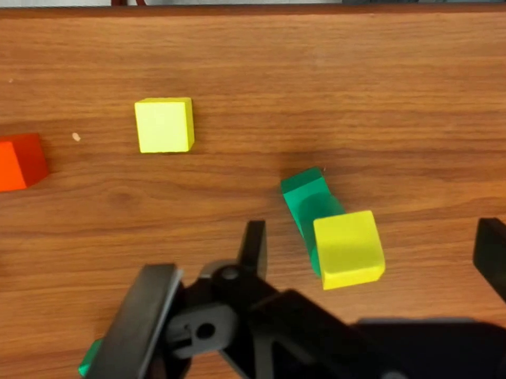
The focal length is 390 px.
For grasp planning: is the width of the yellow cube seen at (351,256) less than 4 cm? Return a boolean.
True
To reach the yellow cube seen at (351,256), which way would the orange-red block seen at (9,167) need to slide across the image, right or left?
Right
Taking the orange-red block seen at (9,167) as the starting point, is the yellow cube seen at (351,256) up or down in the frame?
Down
